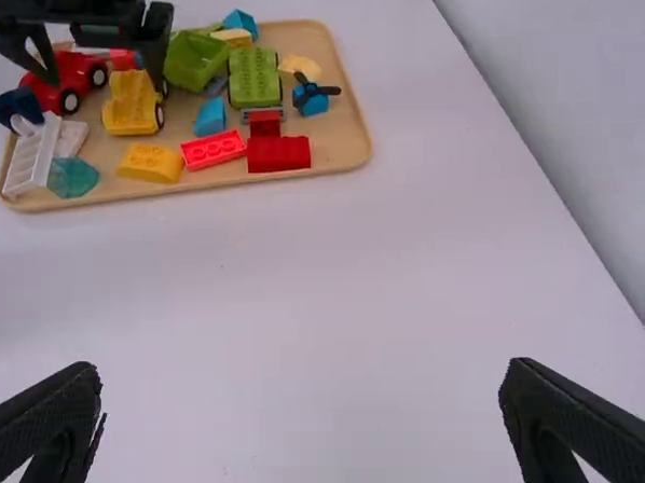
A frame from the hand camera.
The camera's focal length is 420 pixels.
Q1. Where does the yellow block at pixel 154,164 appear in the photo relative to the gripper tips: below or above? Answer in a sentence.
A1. The yellow block at pixel 154,164 appears above the gripper tips in the photo.

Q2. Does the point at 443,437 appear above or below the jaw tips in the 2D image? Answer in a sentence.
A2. The point at 443,437 appears below the jaw tips in the 2D image.

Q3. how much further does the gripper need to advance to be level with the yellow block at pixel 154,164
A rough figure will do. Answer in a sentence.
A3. Along the gripper's pointing direction, the yellow block at pixel 154,164 lies ahead of the fingertips by 13 inches.

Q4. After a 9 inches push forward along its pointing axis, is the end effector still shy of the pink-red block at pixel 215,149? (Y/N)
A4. Y

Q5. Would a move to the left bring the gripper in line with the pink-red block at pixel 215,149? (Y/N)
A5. Y

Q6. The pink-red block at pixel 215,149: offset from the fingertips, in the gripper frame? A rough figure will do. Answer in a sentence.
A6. Using the gripper's own axes, the move from the fingertips to the pink-red block at pixel 215,149 is 4 inches to the left, 2 inches down and 14 inches forward.

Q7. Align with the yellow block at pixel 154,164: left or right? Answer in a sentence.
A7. To reach the yellow block at pixel 154,164, the hand has to go left.

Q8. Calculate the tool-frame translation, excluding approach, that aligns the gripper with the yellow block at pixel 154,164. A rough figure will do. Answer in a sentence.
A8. To center the yellow block at pixel 154,164 on the tool axis, the gripper moves 6 inches to the left and 2 inches down.

